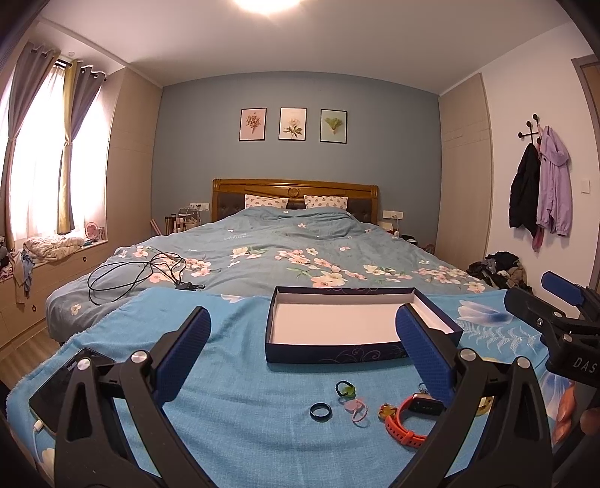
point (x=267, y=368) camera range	25 cm.
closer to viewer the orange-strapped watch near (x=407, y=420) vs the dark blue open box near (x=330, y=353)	The orange-strapped watch.
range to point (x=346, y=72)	210 cm.
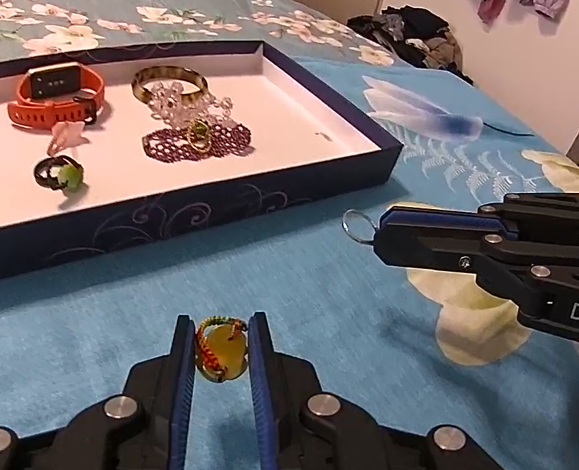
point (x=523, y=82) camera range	140 cm.
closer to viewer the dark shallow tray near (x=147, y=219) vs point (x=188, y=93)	The dark shallow tray near (x=147, y=219).
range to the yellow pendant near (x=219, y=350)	12 cm.
